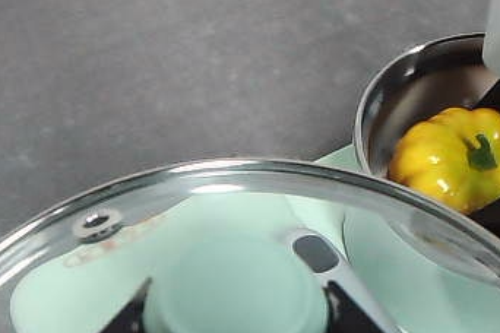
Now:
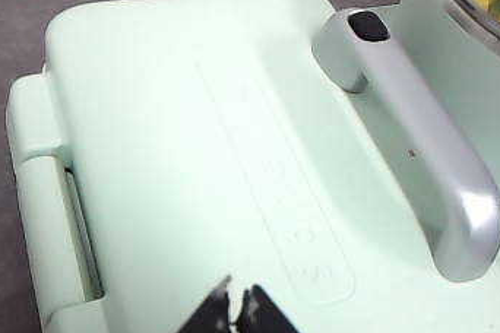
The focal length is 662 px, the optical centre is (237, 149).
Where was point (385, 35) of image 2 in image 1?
[331, 261]
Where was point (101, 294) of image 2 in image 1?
out of view
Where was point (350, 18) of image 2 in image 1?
[295, 244]
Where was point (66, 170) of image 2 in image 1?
out of view
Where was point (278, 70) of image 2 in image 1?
hidden
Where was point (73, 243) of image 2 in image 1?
out of view
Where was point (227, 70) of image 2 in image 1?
hidden
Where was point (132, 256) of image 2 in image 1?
out of view
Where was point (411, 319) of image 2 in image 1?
out of view
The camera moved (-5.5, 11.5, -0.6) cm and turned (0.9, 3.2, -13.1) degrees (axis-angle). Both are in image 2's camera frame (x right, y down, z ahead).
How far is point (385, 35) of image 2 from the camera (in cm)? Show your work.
Match in image 1: (331, 261)
Lens distortion: small
Corrected for the turn = (331, 261) rotated by (-0.9, -3.2, 13.1) degrees = (265, 285)
Parallax in y = 285 − 35 = 250 px
Pixels from centre = 285 − 149 = 136 px
Depth = (focal length × move down − pixels from centre × move ahead) ÷ parallax = (662 × 11.5 − 136 × (-0.6)) ÷ 250 = (7613 − (-81.6)) ÷ 250 = 7694.6 ÷ 250 = 30.8 cm
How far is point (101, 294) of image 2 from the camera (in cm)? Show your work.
Match in image 1: out of view, so can't triangulate
Depth ≈ 27.0 cm
